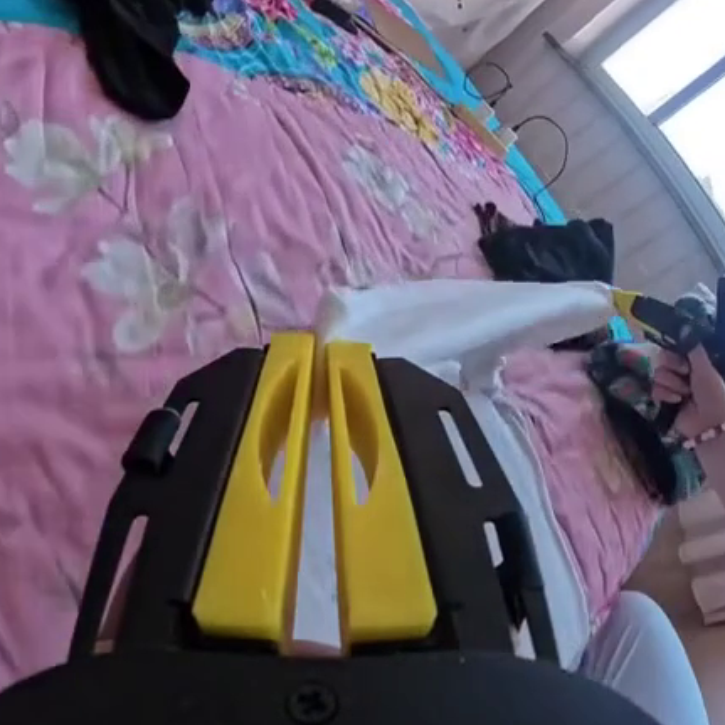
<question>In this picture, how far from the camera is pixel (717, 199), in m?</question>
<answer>about 1.519 metres</answer>
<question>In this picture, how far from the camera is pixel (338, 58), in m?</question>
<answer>about 0.789 metres</answer>
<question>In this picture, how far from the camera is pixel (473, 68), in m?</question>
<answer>about 1.870 metres</answer>
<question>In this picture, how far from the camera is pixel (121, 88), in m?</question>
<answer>about 0.373 metres</answer>
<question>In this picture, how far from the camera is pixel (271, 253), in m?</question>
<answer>about 0.435 metres</answer>
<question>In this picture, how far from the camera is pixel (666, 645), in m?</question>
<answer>about 0.562 metres</answer>
